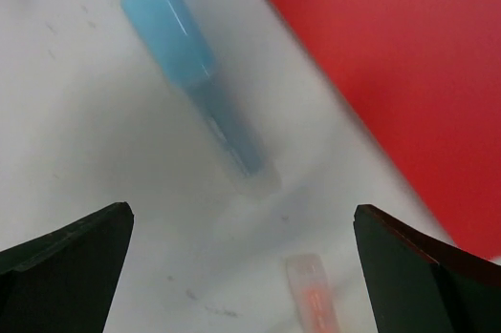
The approach depth from the fingertips to the orange-capped highlighter at (308,282) is about 12 millimeters.
Counting only the direction the gripper points, the blue-capped highlighter at (155,9) is ahead of the jaw tips by 68 millimeters.
The gap between the jaw tips and the red folder is about 114 millimeters.
The TCP must translate sideways to align with the blue-capped highlighter at (155,9), by 36 millimeters left.
I need to move sideways to line up with the orange-capped highlighter at (308,282), and the move is 39 millimeters right.
